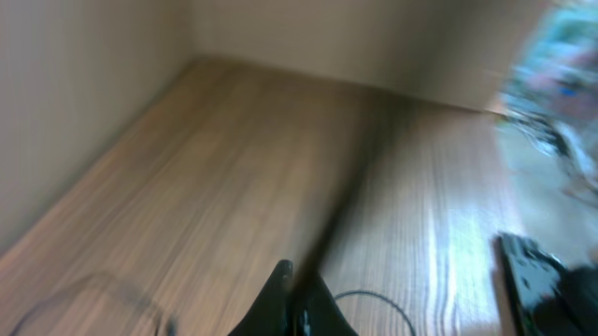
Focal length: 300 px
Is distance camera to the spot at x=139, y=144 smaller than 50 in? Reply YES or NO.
YES.

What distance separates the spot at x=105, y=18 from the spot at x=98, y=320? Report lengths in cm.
Just about 48.3 cm.

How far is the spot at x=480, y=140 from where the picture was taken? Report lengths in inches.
Estimated at 27.5 in.

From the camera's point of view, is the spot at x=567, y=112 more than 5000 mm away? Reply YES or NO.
NO.

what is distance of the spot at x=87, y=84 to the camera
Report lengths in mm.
Estimated at 517 mm.

